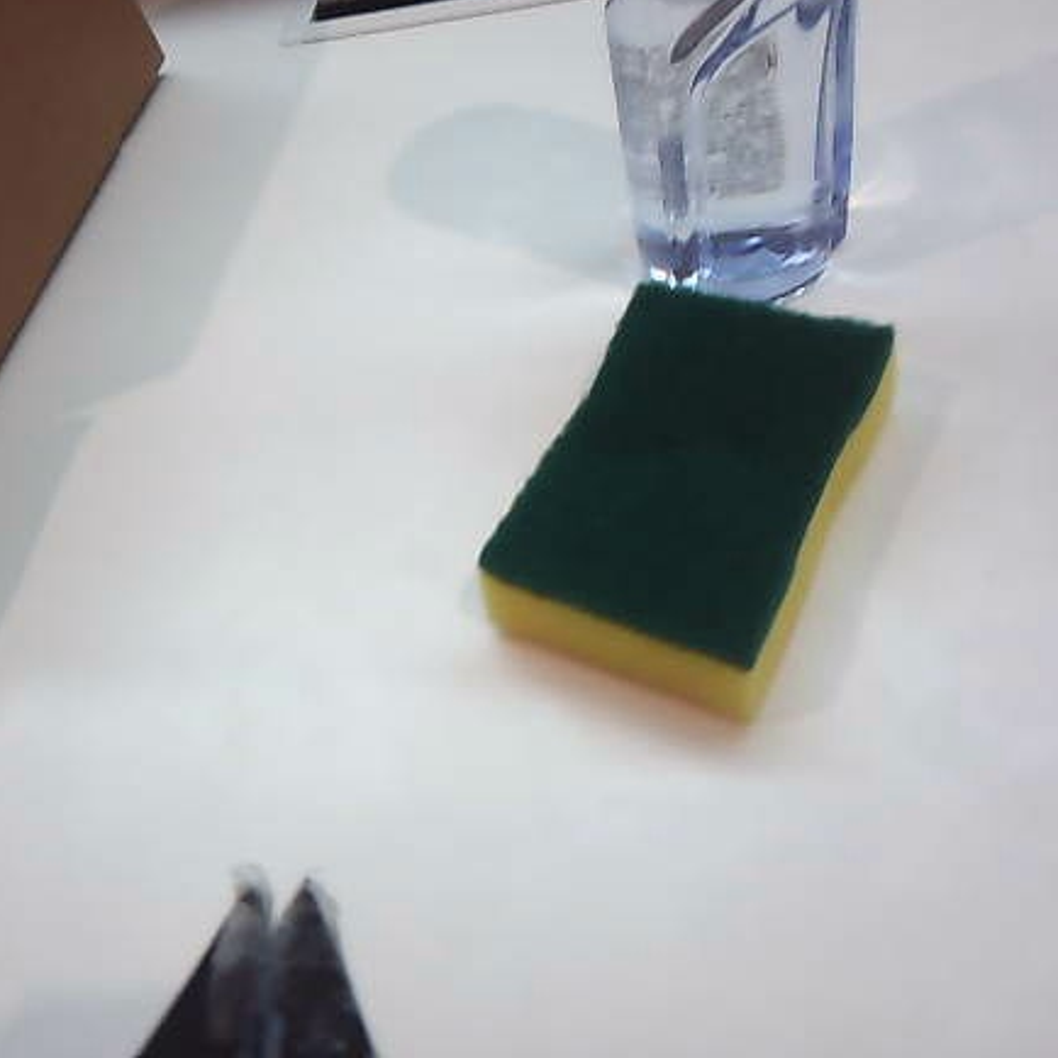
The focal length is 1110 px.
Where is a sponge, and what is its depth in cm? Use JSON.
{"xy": [654, 552], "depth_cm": 26.1}
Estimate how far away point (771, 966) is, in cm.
22.5
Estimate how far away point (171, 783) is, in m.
0.29
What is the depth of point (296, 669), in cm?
30.1
